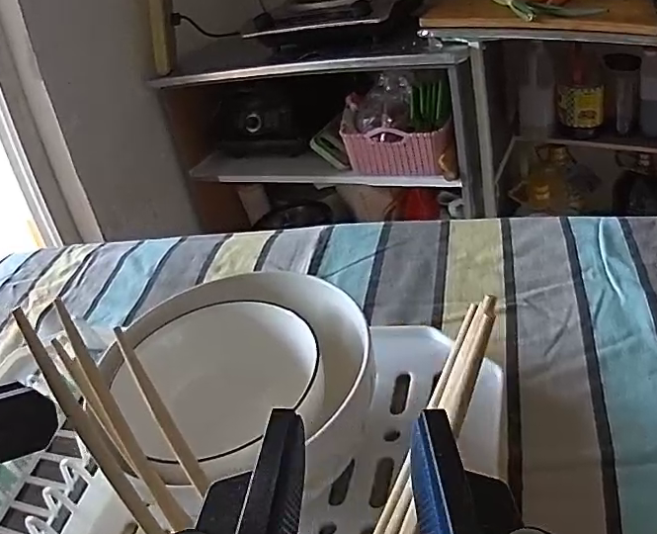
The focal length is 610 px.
Which sits further from the lens, the surface at (571, 160) or the surface at (468, 168)?
a: the surface at (468, 168)
b: the surface at (571, 160)
Answer: b
How far from the camera would you say the surface at (582, 312) is?
a: 39.3 centimetres
b: 7.5 centimetres
c: 13.0 centimetres
d: 22.6 centimetres
Answer: a
What's the camera depth reading for the surface at (107, 433)?
a: 28.8 centimetres
b: 13.7 centimetres
c: 9.4 centimetres
d: 19.8 centimetres
Answer: d
